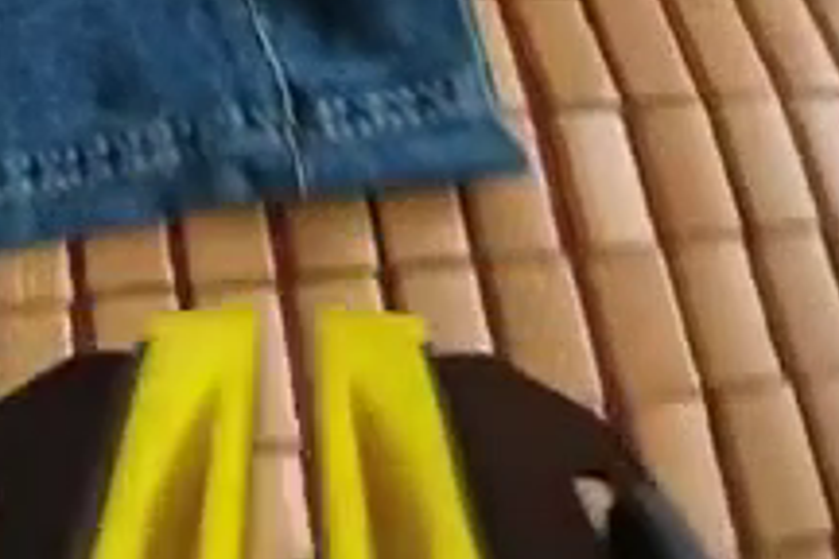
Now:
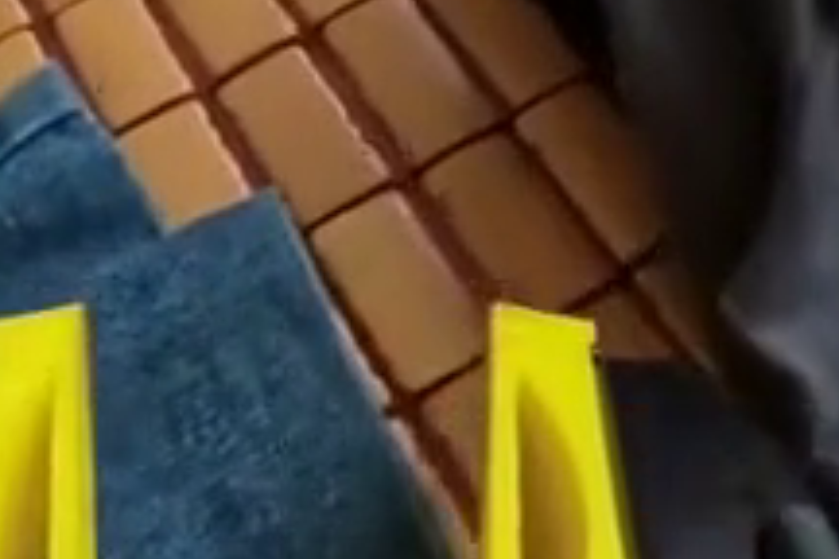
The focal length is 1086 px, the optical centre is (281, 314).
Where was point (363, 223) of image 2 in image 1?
out of view
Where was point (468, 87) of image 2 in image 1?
out of view
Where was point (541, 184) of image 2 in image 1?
out of view
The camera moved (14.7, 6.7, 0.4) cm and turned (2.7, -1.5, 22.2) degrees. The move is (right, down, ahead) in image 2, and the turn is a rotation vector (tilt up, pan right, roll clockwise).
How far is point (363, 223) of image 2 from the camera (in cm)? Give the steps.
Match in image 1: out of view, so can't triangulate
Depth by eye ≈ 21.2 cm
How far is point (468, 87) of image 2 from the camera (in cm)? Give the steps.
Match in image 1: out of view, so can't triangulate
Depth by eye ≈ 22.0 cm
